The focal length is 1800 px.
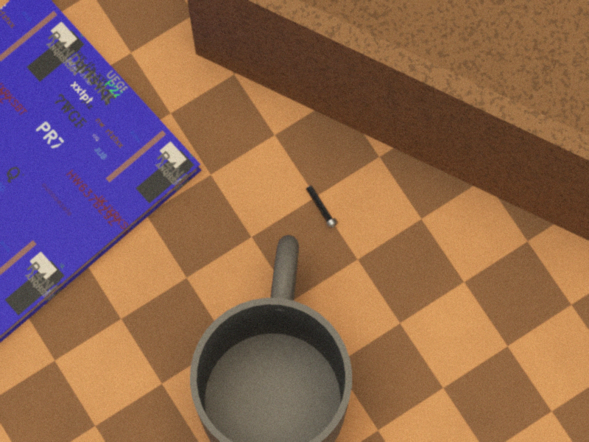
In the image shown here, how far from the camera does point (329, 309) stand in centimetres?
89.0

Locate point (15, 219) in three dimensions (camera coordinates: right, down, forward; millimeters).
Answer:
(-137, -1, 887)

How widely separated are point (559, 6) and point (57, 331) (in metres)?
0.303

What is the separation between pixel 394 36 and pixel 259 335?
169mm

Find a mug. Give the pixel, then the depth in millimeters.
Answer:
(272,367), 880 millimeters

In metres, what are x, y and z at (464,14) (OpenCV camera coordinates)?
(0.087, -0.106, 0.922)

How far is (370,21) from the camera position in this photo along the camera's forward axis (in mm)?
921

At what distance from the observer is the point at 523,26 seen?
920 millimetres

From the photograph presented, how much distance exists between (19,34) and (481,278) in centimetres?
26.2

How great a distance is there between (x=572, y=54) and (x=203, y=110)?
190 millimetres

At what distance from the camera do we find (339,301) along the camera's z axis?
89.1cm

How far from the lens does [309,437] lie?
0.872m

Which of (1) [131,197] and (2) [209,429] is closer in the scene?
(2) [209,429]

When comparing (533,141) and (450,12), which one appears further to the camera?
(450,12)

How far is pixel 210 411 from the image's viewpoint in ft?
2.870

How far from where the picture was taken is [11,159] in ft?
2.933

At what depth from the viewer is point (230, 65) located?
90.8 centimetres

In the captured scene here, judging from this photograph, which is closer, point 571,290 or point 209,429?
point 209,429
